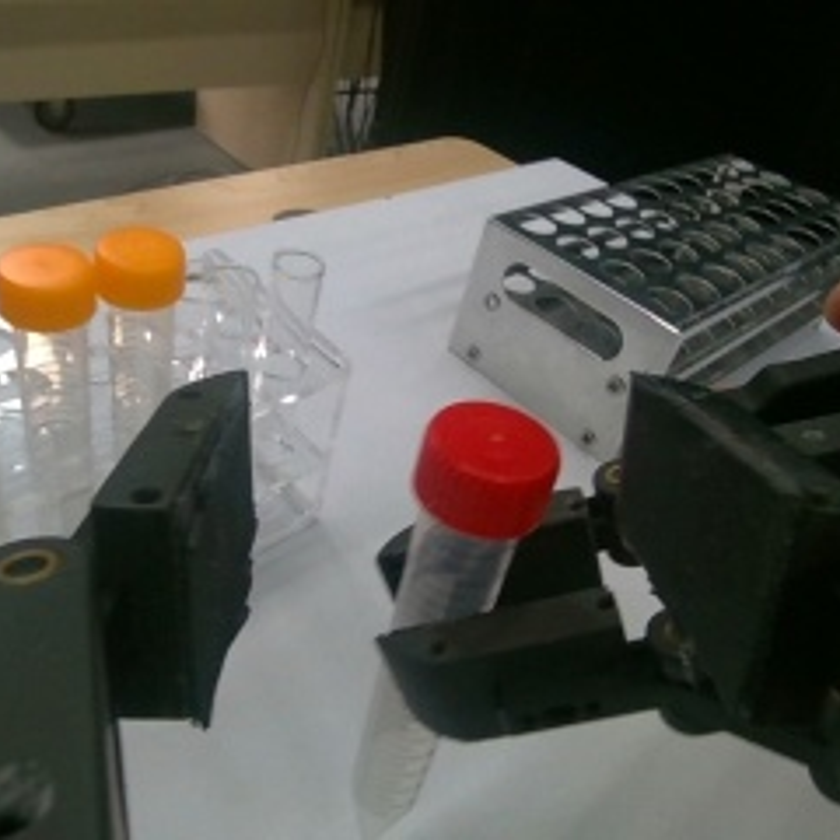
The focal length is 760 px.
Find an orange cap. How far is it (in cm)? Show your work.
Pixel: (141, 253)
Edge pixels: (96, 269), (183, 269)
Apparent size = 183 - 96 = 87 px
Real size ≈ 1.9 cm
Distance from the camera = focal length · real size / apparent size = 760 · 1.9 / 87 = 16.6 cm
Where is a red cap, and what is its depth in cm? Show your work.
Pixel: (491, 460)
Edge pixels: (420, 451), (552, 488)
Apparent size = √((552 - 420)² + (488 - 451)²) = 137 px
Real size ≈ 2.0 cm
Distance from the camera = focal length · real size / apparent size = 760 · 2.0 / 137 = 11.1 cm
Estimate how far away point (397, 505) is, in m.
0.30
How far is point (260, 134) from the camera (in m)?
2.10
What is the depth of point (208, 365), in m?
0.23
